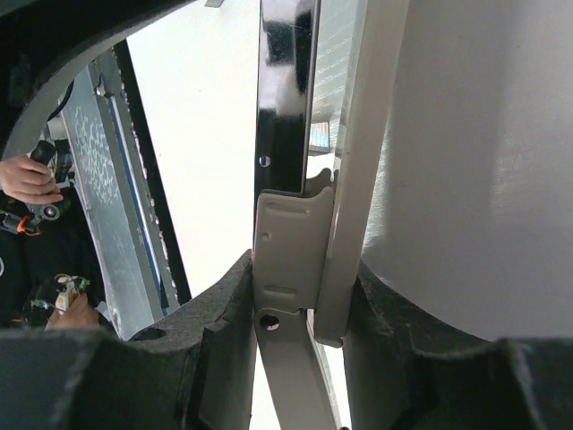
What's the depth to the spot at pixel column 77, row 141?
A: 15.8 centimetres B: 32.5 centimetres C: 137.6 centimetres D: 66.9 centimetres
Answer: D: 66.9 centimetres
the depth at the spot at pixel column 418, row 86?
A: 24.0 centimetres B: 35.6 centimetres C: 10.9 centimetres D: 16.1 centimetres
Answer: C: 10.9 centimetres
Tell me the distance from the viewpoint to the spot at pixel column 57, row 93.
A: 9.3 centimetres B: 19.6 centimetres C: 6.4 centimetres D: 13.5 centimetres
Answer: D: 13.5 centimetres
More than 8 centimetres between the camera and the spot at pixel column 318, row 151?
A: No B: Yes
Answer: B: Yes
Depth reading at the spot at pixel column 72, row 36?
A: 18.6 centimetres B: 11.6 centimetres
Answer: B: 11.6 centimetres
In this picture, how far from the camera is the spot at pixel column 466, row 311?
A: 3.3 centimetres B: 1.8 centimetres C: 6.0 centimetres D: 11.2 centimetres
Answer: D: 11.2 centimetres
